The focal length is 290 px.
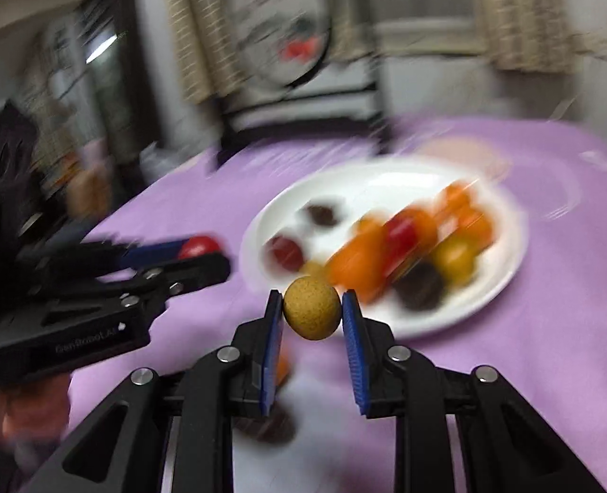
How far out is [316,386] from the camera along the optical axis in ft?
0.589

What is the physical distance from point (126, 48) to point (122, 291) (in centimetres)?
168.8

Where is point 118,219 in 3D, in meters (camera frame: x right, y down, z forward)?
(-0.350, -0.044, 0.468)

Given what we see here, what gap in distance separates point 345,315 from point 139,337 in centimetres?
8.1

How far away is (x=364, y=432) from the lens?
0.146 meters

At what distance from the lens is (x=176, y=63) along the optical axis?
1002 mm

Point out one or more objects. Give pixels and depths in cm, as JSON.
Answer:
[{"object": "small tan round fruit", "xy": [311, 312], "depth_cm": 11.9}]

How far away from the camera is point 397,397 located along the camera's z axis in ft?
0.217

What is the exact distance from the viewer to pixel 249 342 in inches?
3.55

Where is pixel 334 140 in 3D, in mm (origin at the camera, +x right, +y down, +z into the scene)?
(59, -203, 530)

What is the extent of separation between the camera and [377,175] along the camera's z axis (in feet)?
1.149

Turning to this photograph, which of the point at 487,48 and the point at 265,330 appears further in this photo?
the point at 487,48

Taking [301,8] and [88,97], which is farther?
[88,97]

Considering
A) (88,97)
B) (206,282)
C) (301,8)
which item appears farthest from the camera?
(88,97)

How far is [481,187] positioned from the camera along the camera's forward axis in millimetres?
264

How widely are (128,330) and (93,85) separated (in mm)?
2030

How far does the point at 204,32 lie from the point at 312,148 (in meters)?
0.957

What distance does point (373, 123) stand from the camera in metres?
0.426
